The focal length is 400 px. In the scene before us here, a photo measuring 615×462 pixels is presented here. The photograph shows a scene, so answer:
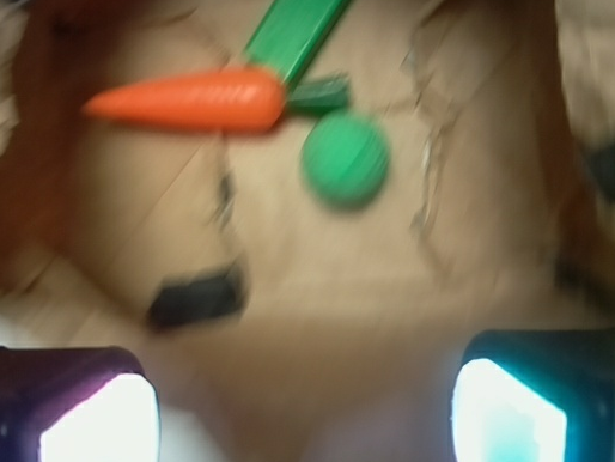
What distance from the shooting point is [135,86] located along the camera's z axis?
17.9 centimetres

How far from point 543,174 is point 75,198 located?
0.778 ft

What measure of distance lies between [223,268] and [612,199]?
0.524 ft

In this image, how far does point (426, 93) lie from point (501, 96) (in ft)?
0.115

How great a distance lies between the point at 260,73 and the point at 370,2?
2.67 inches

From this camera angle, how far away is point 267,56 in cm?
18.8

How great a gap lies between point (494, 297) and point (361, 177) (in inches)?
3.36

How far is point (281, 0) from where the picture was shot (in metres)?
0.187

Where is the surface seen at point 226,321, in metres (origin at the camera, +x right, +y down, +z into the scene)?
(-0.041, 0.046, 0.199)

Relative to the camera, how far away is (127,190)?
0.664ft

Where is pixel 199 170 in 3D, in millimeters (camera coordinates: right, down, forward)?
(-55, -31, 200)

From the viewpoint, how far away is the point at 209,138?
199 mm

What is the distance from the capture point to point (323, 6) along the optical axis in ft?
0.613

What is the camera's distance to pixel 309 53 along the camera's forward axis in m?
0.190

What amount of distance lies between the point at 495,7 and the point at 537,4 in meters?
0.019

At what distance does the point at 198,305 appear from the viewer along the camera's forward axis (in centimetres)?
19.9

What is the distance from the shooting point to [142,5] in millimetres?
200

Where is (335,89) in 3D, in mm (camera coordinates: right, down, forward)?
(14, -67, 188)
